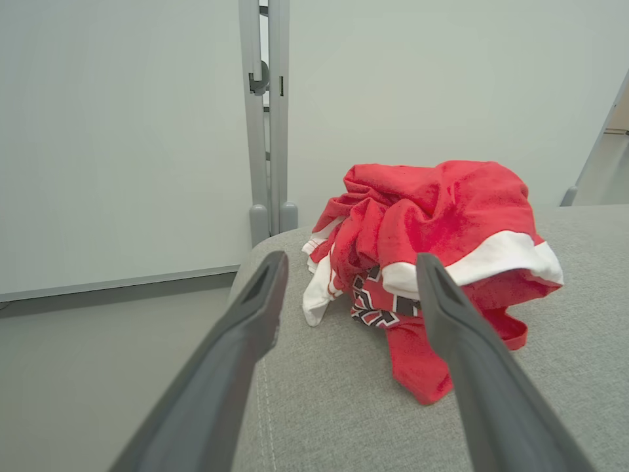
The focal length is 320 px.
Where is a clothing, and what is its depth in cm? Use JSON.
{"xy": [439, 222], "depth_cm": 20.7}
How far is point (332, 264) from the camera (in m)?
0.261
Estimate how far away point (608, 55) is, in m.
0.806
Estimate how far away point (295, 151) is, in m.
0.683
